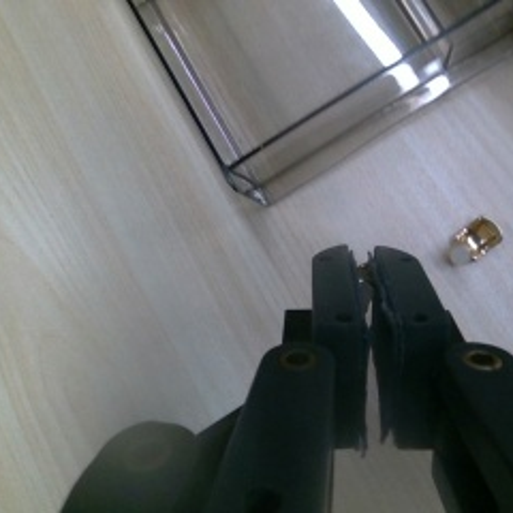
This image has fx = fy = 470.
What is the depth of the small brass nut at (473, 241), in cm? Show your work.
Real size ≈ 1.6 cm
Edges: (450, 260), (495, 224)
Size in pixels = √((495 − 450)² + (260 − 224)²) = 58 px
Distance from the camera = focal length × real size ÷ size in pixels = 470 × 1.6 ÷ 58 = 13.0 cm
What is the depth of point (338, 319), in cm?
7.9
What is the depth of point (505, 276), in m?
0.135
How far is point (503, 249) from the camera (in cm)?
13.5
